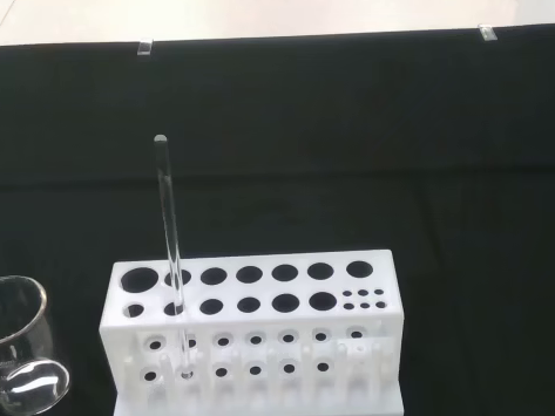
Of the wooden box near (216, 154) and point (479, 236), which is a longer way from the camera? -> I don't see the wooden box anywhere in the frame.
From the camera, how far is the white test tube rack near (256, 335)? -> Roughly 57 centimetres.
